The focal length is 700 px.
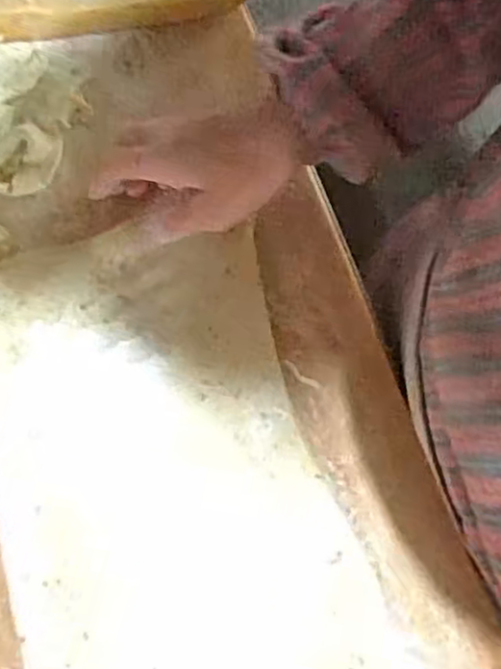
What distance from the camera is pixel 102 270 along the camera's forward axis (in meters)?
0.459

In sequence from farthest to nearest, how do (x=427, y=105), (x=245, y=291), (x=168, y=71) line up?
1. (x=168, y=71)
2. (x=245, y=291)
3. (x=427, y=105)

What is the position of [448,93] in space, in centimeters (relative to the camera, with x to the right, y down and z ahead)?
(10.7, -13.0, 35.6)

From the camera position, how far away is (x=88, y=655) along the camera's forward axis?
0.420 meters

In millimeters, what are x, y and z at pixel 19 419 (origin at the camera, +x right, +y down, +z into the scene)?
(-135, 46, 445)

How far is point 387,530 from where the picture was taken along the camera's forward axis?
0.430 meters

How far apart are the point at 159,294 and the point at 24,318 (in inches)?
3.33

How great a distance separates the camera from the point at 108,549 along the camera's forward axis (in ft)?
1.410

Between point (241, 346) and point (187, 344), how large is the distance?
1.31 inches

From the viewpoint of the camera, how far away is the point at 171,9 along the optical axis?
48.9 cm

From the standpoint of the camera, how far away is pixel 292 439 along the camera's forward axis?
1.418ft

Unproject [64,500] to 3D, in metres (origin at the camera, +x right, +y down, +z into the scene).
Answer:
(-0.104, 0.090, 0.434)

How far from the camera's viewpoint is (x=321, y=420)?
0.444 metres

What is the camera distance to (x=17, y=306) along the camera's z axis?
460 millimetres

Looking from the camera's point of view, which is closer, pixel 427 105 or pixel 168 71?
pixel 427 105

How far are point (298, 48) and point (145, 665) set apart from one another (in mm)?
345

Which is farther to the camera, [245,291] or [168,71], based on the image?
[168,71]

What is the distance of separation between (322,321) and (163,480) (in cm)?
13.4

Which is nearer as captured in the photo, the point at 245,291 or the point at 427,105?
the point at 427,105

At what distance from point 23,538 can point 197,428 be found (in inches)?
4.41

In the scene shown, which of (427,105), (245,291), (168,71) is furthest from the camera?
(168,71)

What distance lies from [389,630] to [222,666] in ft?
0.308

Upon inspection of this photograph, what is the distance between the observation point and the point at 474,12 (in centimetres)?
31.8
